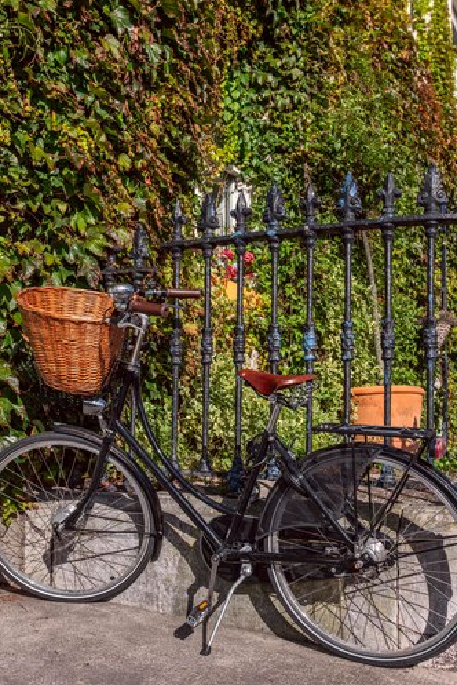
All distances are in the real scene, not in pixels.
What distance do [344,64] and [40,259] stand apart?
14.8ft

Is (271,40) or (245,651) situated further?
(271,40)

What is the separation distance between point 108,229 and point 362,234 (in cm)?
364

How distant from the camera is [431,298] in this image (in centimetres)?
320

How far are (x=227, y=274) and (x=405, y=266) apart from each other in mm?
2376

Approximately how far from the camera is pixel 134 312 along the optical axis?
3300 mm

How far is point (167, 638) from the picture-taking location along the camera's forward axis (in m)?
3.18

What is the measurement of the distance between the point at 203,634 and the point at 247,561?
0.35 m

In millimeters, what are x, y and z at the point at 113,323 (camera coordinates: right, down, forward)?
(-454, -76, 3294)

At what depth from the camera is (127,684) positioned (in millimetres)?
2714

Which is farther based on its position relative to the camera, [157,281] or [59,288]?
[157,281]

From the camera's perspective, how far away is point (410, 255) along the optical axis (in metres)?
7.89

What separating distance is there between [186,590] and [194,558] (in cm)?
14

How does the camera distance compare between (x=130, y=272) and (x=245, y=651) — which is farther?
(x=130, y=272)

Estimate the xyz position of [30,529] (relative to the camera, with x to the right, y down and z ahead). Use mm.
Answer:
(-906, 858, 3814)

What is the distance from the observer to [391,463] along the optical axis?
116 inches

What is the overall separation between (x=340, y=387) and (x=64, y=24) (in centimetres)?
333

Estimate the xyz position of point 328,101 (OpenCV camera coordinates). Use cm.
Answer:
(83, -200, 694)

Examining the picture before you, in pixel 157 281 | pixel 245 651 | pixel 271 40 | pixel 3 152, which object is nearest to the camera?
pixel 245 651

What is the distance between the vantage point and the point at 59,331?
320 centimetres

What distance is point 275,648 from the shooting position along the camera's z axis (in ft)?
10.2

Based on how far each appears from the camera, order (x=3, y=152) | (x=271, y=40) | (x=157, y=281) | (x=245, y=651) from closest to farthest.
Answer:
(x=245, y=651) < (x=3, y=152) < (x=157, y=281) < (x=271, y=40)

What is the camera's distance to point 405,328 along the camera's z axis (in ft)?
24.5
